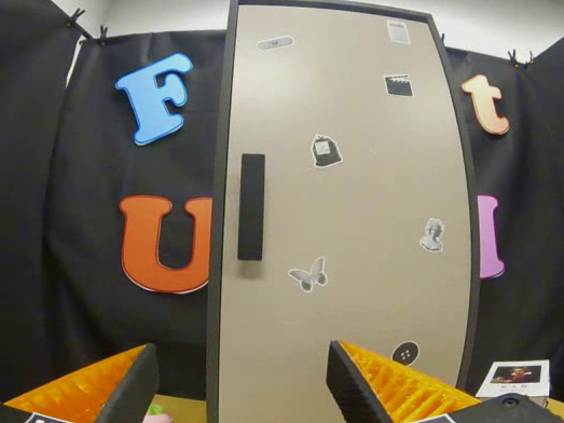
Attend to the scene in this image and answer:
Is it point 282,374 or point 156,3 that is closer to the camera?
point 282,374

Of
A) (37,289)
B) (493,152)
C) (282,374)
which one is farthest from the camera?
(493,152)

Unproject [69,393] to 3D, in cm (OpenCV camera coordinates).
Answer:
(-7.1, 7.4, 8.8)

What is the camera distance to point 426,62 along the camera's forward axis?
0.514m

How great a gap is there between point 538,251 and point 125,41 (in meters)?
1.656

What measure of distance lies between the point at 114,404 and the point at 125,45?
53.14 inches

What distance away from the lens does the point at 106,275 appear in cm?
83.4

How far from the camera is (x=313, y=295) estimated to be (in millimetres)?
425

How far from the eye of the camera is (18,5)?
0.635 meters

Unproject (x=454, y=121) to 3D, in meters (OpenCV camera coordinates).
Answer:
(0.280, -0.158, 0.489)

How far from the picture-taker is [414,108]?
1.612ft

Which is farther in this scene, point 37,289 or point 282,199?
point 37,289

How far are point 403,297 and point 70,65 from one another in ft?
4.033

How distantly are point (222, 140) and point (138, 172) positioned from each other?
56.3cm

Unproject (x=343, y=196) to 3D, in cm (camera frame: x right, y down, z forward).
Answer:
(8.2, -2.1, 45.5)

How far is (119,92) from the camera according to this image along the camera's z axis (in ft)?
3.305

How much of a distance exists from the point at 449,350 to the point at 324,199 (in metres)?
0.304

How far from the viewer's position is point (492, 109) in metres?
0.933

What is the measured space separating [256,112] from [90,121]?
0.759 metres

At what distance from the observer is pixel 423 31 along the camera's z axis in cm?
53.3

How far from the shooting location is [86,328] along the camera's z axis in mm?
819

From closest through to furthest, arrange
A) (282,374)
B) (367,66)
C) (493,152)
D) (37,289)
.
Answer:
(282,374)
(367,66)
(37,289)
(493,152)
